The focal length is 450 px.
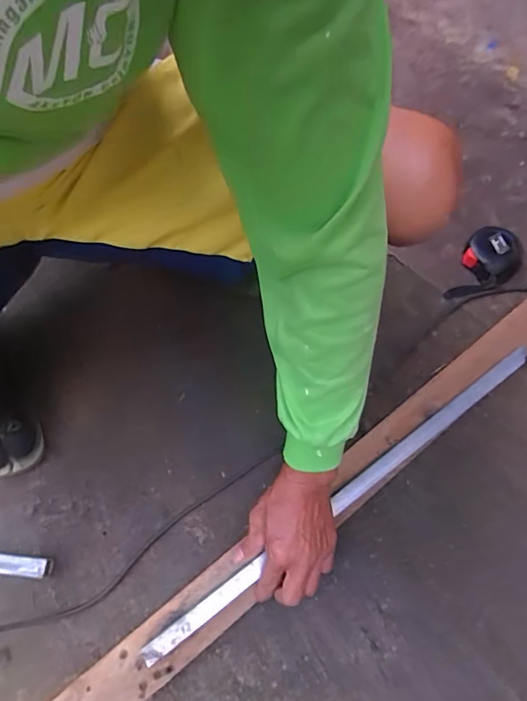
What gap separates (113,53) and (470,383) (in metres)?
0.56

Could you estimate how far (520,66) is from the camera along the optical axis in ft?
3.07

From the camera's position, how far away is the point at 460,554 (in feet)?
1.75

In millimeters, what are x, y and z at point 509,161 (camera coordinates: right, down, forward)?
(463, -355, 856)

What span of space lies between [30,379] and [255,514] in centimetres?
35.4

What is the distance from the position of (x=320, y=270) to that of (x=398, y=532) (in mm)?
380

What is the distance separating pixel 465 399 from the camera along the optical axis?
596 millimetres

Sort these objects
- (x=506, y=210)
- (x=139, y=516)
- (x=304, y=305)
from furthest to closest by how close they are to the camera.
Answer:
(x=506, y=210)
(x=139, y=516)
(x=304, y=305)

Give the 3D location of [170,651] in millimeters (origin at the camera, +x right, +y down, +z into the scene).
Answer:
(-97, 317, 471)

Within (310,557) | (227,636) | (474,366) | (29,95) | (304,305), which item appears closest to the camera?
(29,95)

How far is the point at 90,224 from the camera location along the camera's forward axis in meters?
0.44

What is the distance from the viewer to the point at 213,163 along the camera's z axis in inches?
15.52

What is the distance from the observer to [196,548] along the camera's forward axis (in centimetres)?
54.0

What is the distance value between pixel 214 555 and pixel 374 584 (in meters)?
0.19

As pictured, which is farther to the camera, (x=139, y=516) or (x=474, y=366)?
(x=474, y=366)

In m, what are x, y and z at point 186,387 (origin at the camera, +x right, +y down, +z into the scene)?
(-0.106, 0.053, 0.631)

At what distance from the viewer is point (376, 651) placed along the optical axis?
1.646 feet

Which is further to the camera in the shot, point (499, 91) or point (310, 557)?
point (499, 91)

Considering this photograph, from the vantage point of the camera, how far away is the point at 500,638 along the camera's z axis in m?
0.50

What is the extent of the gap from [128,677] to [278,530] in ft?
0.75

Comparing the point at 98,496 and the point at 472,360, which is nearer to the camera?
the point at 98,496

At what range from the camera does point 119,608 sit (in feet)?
1.69

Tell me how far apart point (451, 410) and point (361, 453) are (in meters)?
0.13
